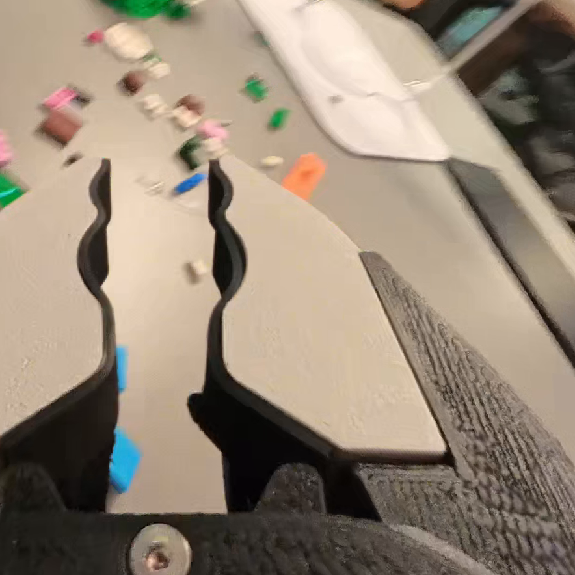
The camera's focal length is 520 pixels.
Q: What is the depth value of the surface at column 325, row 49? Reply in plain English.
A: The z-distance from the camera to the surface at column 325, row 49 is 47.0 centimetres.
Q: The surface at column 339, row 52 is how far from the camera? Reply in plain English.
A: Measured from the camera, the surface at column 339, row 52 is 48.6 centimetres away.
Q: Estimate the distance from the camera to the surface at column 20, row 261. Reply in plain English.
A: Measured from the camera, the surface at column 20, row 261 is 8.4 centimetres away.
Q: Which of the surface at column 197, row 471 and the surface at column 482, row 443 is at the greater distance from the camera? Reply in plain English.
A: Between the surface at column 197, row 471 and the surface at column 482, row 443, the one lying at greater depth is the surface at column 197, row 471.
